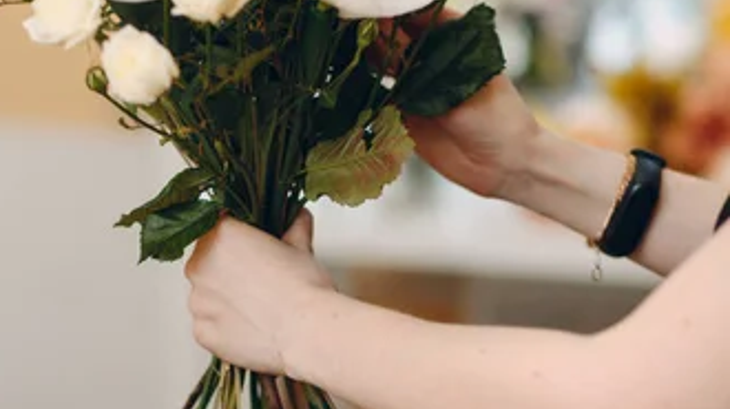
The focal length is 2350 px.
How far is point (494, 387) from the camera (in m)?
1.201
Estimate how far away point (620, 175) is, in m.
1.497
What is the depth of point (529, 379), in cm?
119.3
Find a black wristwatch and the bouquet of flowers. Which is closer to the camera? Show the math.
Black wristwatch: at (633, 204), depth ≈ 149.0 cm
Bouquet of flowers: at (246, 71), depth ≈ 121.2 cm
Comparison: 121.2 < 149.0
Closer: bouquet of flowers
